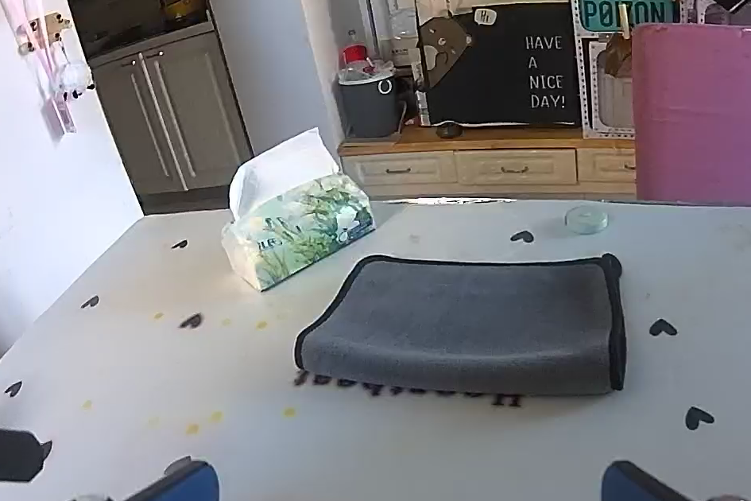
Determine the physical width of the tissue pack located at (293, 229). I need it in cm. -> Approx. 17.7 centimeters
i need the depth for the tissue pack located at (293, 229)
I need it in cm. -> Approx. 68.3 centimeters
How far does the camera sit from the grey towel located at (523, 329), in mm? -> Approx. 540 millimeters
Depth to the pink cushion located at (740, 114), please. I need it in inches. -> Approx. 63.3 inches
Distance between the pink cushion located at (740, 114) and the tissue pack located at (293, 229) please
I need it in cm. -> Approx. 160.2 centimeters
